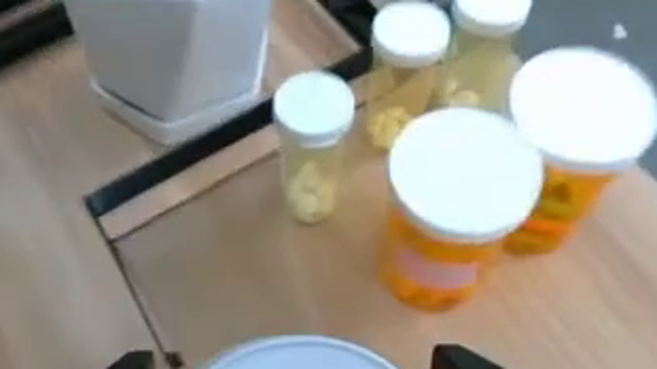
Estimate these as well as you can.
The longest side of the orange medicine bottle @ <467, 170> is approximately seven centimetres.
